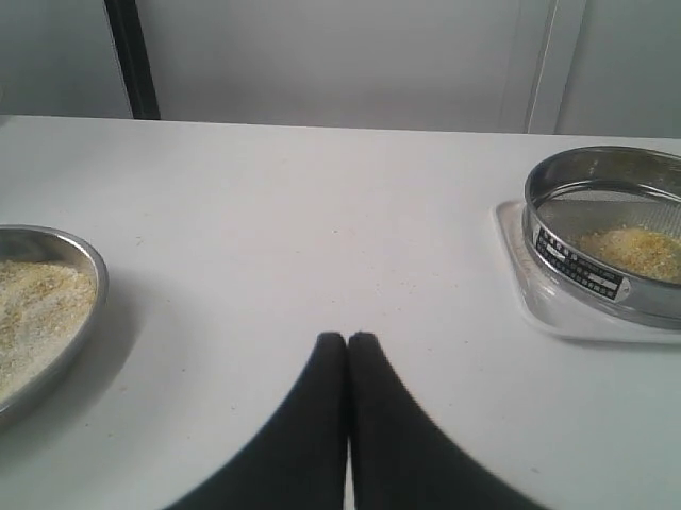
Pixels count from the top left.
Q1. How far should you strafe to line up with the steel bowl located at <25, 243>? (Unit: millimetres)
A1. 275 left

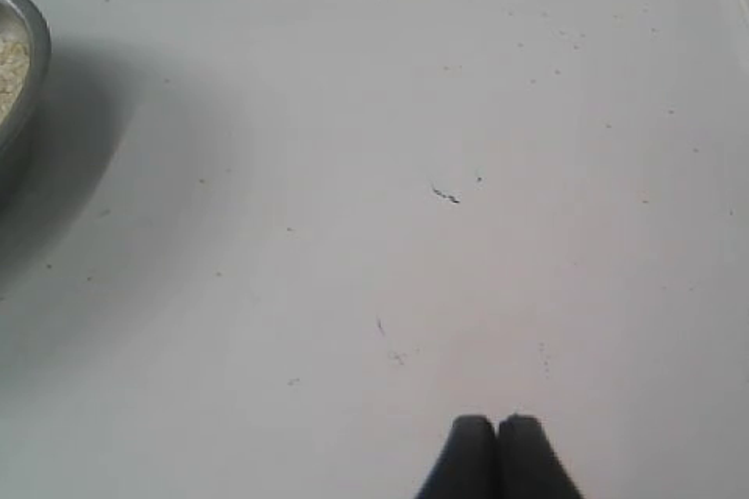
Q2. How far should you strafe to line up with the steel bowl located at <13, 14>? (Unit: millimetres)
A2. 218 left

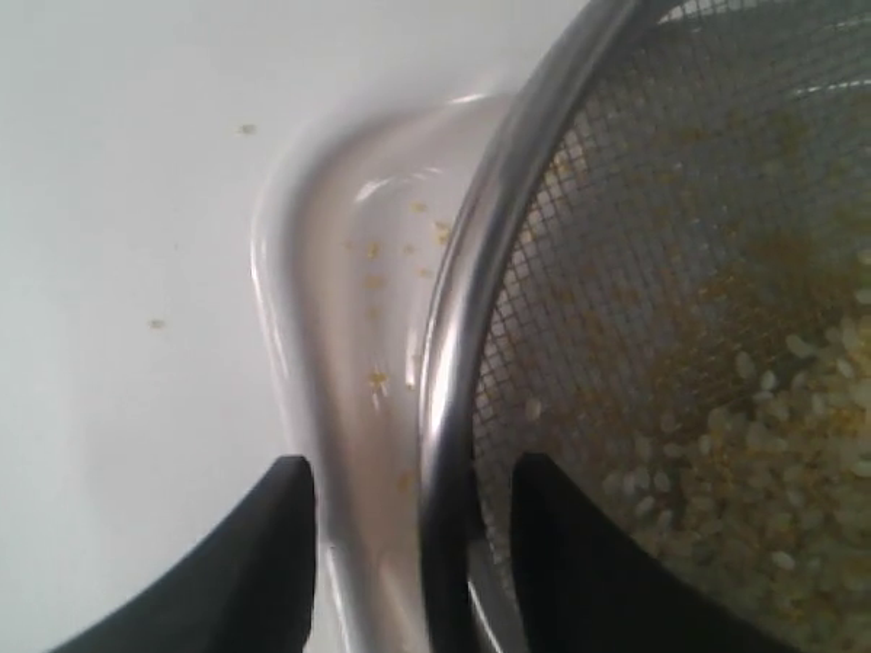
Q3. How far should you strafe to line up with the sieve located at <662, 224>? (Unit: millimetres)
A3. 46 right

